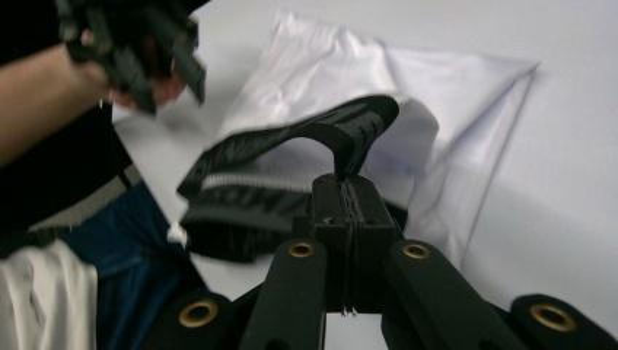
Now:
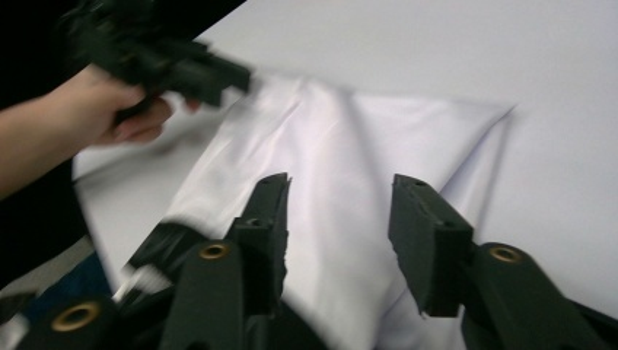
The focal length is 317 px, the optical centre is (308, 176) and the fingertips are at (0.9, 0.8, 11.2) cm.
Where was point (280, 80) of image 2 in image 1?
[317, 29]
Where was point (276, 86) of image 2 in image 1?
[313, 34]
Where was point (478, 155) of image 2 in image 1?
[502, 103]
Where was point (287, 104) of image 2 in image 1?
[324, 51]
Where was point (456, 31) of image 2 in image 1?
out of view
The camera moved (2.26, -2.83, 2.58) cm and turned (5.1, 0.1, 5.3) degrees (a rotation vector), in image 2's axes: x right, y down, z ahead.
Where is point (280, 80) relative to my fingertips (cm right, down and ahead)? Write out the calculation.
Match in image 1: (317, 29)
Lens distortion: small
With the camera's turn undone = (317, 29) rotated by (-5.1, -0.1, -5.3) degrees = (304, 62)
Shift in x = 304 − 280 = 24 px
Pixels from centre = 304 − 308 = -4 px
Depth = (focal length × move right − pixels from centre × move ahead) / shift = (317 × 2.26 − (-4) × 2.58) / 24 = (716.42 − (-10.32)) / 24 = 726.74 / 24 = 30.3 cm
Right of the camera = (x − centre x) × depth / focal length = (280 − 308) × 30.3 / 317 = -2.7 cm
Down from the camera = (y − centre y) × depth / focal length = (80 − 176) × 30.3 / 317 = -9.2 cm
Offset = (right, down, depth) − fingertips = (-2.7, -9.2, 30.3) − (0.9, 0.8, 11.2) = (-3.6, -10.0, 19.1) cm
Would closing now pinch that exact spot? no
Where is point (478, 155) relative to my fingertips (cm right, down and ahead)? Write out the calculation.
Match in image 1: (502, 103)
Lens distortion: small
With the camera's turn undone = (502, 103) rotated by (-5.1, -0.1, -5.3) degrees = (492, 115)
Shift in y = 115 − 155 = -40 px
Pixels from centre = 115 − 176 = -61 px
Depth = (focal length × move down − pixels from centre × move ahead) / shift = (317 × (-2.83) − (-61) × 2.58) / (-40) = (-897.11 − (-157.38)) / (-40) = -739.73 / (-40) = 18.5 cm
Right of the camera = (x − centre x) × depth / focal length = (478 − 308) × 18.5 / 317 = 9.9 cm
Down from the camera = (y − centre y) × depth / focal length = (155 − 176) × 18.5 / 317 = -1.2 cm
Offset = (right, down, depth) − fingertips = (9.9, -1.2, 18.5) − (0.9, 0.8, 11.2) = (9.0, -2.0, 7.3) cm
Would closing now pinch that exact spot? no
